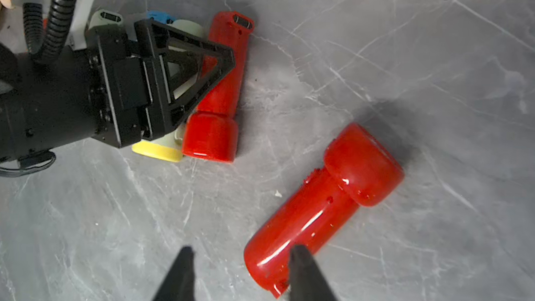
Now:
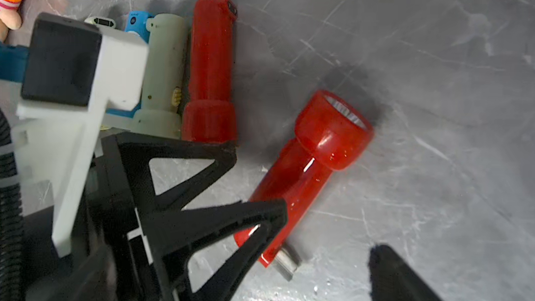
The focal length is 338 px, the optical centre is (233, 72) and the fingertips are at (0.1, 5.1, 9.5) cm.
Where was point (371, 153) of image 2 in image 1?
[396, 193]
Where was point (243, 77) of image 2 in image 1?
[264, 97]
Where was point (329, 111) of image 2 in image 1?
[364, 145]
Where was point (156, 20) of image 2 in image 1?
[174, 25]
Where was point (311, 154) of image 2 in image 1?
[340, 186]
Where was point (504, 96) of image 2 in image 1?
out of view
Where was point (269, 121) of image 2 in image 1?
[288, 146]
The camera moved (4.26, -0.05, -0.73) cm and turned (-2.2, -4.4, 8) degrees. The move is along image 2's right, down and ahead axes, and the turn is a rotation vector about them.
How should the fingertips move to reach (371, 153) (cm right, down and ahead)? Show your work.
In image 1: (396, 193)
Lens distortion: small
Corrected for the turn = (396, 193) rotated by (2.2, 4.4, -8) degrees = (442, 157)
Disparity in x = 442 − 371 = 71 px
Pixels from centre = 442 − 233 = 209 px
Depth = (focal length × move right − pixels from centre × move ahead) / disparity = (338 × 4.26 − 209 × (-0.73)) / 71 = (1439.88 − (-152.57)) / 71 = 1592.45 / 71 = 22.4 cm
Right of the camera ≈ 9.1 cm
Down from the camera ≈ 5.0 cm
Offset = (right, down, depth) − fingertips = (9.1, 5.0, 22.4) − (0.1, 5.1, 9.5) = (9.0, -0.1, 12.9) cm
Between the fingers? no
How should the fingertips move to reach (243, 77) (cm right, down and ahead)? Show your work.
In image 1: (264, 97)
Lens distortion: small
Corrected for the turn = (264, 97) rotated by (2.2, 4.4, -8) degrees = (293, 78)
Disparity in x = 293 − 243 = 50 px
Pixels from centre = 293 − 233 = 60 px
Depth = (focal length × move right − pixels from centre × move ahead) / disparity = (338 × 4.26 − 60 × (-0.73)) / 50 = (1439.88 − (-43.8)) / 50 = 1483.68 / 50 = 29.7 cm
Right of the camera = (x − centre x) × depth / focal length = (243 − 233) × 29.7 / 338 = 0.9 cm
Down from the camera = (y − centre y) × depth / focal length = (77 − 72) × 29.7 / 338 = 0.4 cm
Offset = (right, down, depth) − fingertips = (0.9, 0.4, 29.7) − (0.1, 5.1, 9.5) = (0.8, -4.7, 20.2) cm
Between the fingers? no
